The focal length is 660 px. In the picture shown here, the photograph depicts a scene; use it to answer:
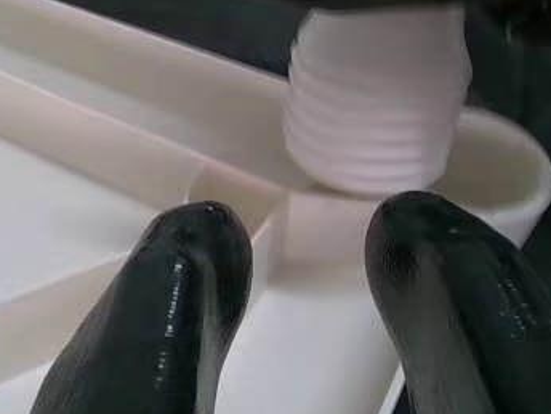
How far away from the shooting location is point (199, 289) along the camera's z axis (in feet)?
0.24

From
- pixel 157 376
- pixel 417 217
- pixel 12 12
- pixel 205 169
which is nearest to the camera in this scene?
pixel 157 376

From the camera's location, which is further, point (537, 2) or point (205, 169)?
point (205, 169)

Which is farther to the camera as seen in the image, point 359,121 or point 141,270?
point 359,121

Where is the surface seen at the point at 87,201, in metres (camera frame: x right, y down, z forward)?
(-0.060, -0.002, 0.206)

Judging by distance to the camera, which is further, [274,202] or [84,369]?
[274,202]

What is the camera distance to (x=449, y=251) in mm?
77

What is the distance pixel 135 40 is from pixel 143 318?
0.605 feet

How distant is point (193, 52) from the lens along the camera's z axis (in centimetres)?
22.4

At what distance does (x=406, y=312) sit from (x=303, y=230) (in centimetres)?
9.9

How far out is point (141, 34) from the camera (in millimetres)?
230

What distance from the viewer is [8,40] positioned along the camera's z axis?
26.6cm

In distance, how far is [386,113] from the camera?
0.16 metres

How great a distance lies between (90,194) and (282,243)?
6.6 centimetres

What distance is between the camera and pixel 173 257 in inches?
3.00

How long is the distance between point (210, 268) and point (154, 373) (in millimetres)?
21

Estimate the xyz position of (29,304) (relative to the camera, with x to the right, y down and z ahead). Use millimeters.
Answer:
(-61, 24, 161)

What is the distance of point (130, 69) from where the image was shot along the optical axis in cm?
24.0

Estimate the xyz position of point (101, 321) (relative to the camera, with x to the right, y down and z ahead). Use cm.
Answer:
(-1.8, 1.2, 6.7)

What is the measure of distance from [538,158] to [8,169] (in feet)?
0.56

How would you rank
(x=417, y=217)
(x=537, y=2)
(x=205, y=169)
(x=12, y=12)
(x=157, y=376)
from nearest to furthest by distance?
(x=157, y=376)
(x=417, y=217)
(x=537, y=2)
(x=205, y=169)
(x=12, y=12)

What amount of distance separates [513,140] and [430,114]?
0.172 feet

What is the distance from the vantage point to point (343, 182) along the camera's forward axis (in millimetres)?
172
